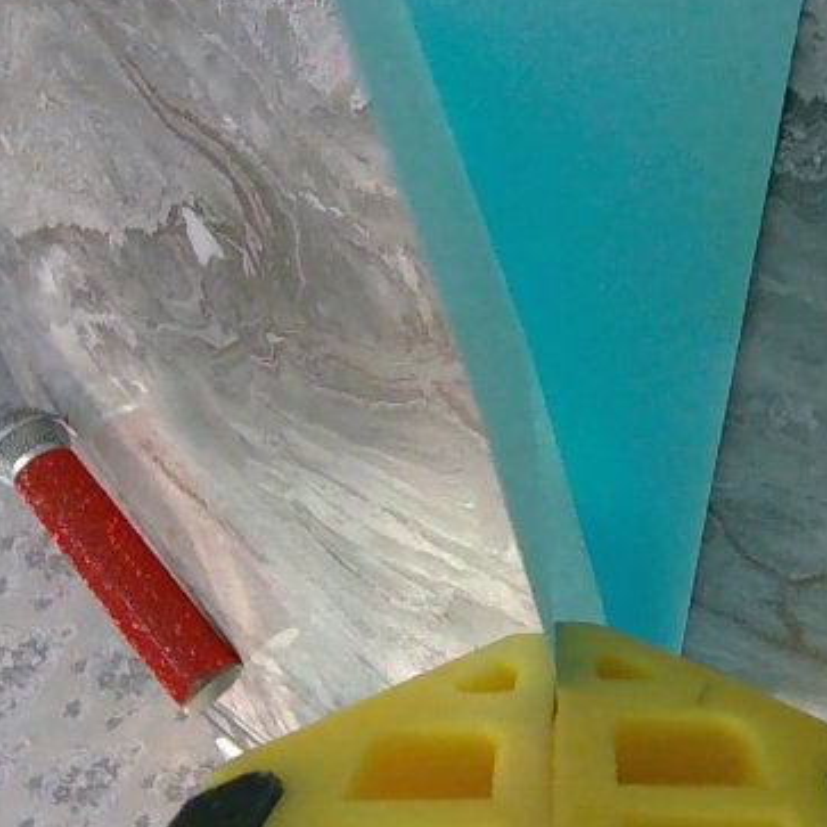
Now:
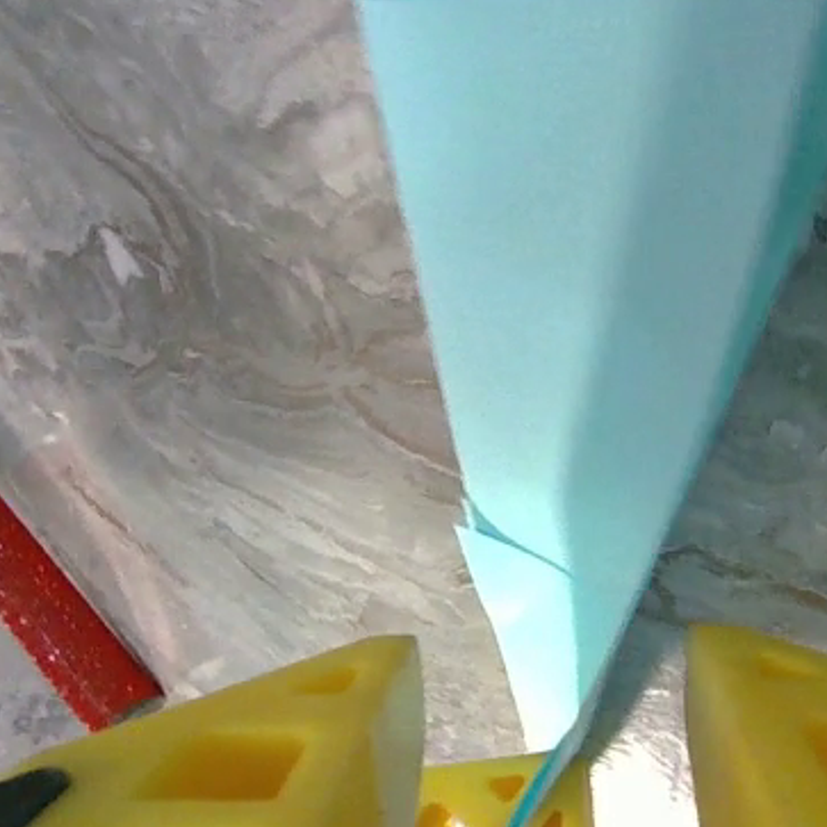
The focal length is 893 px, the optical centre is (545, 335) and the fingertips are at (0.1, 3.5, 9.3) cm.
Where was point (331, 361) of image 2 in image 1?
[423, 354]
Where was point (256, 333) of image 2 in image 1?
[343, 321]
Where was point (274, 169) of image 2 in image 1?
[366, 152]
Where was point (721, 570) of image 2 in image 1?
out of view
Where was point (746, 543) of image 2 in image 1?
out of view
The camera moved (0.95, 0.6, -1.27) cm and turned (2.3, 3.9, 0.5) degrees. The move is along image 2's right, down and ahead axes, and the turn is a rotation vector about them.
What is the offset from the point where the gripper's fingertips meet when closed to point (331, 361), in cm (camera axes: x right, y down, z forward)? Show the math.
In image 1: (423, 354)
Lens distortion: small
With the camera's turn undone = (423, 354) rotated by (-2.3, -3.9, -0.5) degrees = (360, 392)
Shift in y = 392 - 361 = 31 px
Pixels from centre = 392 - 335 = 57 px
Depth = (focal length * move down - pixels from centre * move ahead) / shift = (893 * 0.6 - 57 * (-1.27)) / 31 = (535.8 - (-72.39)) / 31 = 608.19 / 31 = 19.6 cm
Right of the camera = (x - centre x) * depth / focal length = (331 - 545) * 19.6 / 893 = -4.7 cm
Down from the camera = (y - centre y) * depth / focal length = (361 - 335) * 19.6 / 893 = 0.6 cm
Offset = (right, down, depth) - fingertips = (-4.7, 0.6, 19.6) - (0.1, 3.5, 9.3) = (-4.8, -2.9, 10.3) cm
Would closing now pinch that exact spot? no
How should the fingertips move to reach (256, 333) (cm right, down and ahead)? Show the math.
In image 1: (343, 321)
Lens distortion: small
With the camera's turn undone = (343, 321) rotated by (-2.3, -3.9, -0.5) degrees = (278, 359)
Shift in y = 359 - 333 = 26 px
Pixels from centre = 359 - 335 = 24 px
Depth = (focal length * move down - pixels from centre * move ahead) / shift = (893 * 0.6 - 24 * (-1.27)) / 26 = (535.8 - (-30.48)) / 26 = 566.28 / 26 = 21.8 cm
Right of the camera = (x - centre x) * depth / focal length = (256 - 545) * 21.8 / 893 = -7.1 cm
Down from the camera = (y - centre y) * depth / focal length = (333 - 335) * 21.8 / 893 = 0.0 cm
Offset = (right, down, depth) - fingertips = (-7.1, 0.0, 21.8) - (0.1, 3.5, 9.3) = (-7.2, -3.5, 12.5) cm
Would closing now pinch that exact spot? no
